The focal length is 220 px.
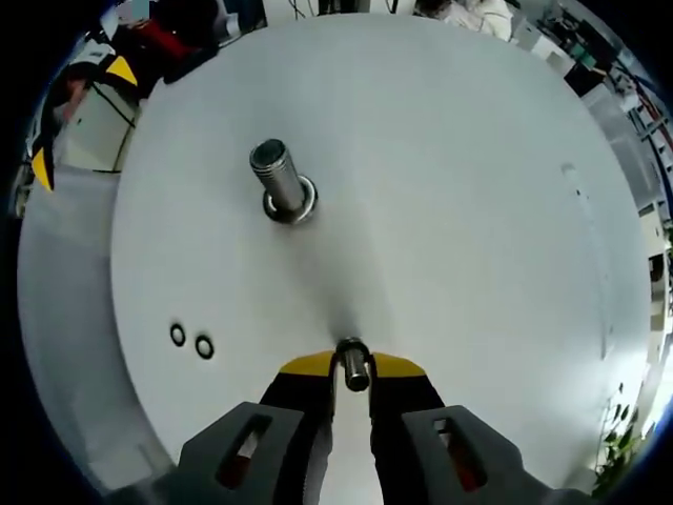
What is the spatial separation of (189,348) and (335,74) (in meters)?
0.30

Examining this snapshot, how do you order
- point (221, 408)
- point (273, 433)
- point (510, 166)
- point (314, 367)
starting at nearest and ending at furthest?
point (273, 433) < point (314, 367) < point (221, 408) < point (510, 166)

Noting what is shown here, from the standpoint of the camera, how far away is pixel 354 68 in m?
0.19

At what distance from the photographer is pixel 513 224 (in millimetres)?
153

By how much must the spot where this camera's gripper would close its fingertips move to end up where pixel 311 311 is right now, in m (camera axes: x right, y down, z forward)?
(-0.025, -0.027, 0.016)

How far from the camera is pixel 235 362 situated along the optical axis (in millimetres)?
134

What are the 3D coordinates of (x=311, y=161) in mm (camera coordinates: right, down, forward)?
(-25, -75, 161)

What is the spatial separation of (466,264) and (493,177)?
0.09m

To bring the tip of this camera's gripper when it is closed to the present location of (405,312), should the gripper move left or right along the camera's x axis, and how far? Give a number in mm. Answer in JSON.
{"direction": "right", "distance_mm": 36}

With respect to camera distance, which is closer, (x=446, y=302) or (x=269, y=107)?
(x=446, y=302)

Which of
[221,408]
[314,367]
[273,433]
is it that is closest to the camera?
[273,433]

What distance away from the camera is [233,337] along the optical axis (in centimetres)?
13.7

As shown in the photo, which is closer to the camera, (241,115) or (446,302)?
(446,302)

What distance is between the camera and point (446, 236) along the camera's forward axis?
0.15 metres

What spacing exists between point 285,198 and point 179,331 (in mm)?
138

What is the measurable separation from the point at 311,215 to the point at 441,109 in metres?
0.17

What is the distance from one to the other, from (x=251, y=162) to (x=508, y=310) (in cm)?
20.0

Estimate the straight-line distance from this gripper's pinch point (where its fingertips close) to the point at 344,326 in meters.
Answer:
0.02

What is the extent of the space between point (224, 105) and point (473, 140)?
0.26 m

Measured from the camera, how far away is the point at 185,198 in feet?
0.52

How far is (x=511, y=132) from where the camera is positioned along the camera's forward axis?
0.17 m

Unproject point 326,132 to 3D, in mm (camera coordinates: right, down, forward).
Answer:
(-15, -106, 167)

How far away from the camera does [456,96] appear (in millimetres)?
181

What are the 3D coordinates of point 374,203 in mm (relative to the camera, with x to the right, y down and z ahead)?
(22, -39, 155)

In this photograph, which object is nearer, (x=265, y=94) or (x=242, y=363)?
(x=242, y=363)

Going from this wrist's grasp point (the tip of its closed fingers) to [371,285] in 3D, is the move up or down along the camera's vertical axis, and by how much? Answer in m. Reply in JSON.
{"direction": "up", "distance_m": 0.044}

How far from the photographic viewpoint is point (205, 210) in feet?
0.51
